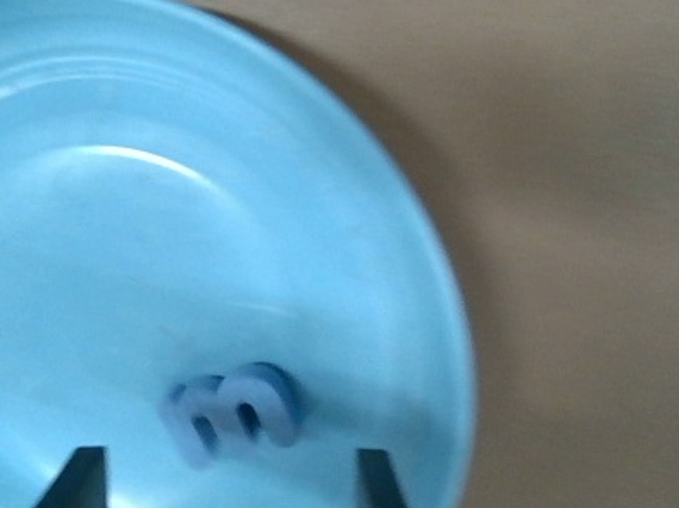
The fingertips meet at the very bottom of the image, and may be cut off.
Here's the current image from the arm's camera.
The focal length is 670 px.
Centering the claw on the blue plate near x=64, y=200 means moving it 4.6 centimetres to the left and 7.4 centimetres up.
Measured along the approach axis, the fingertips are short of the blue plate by 2.5 centimetres.
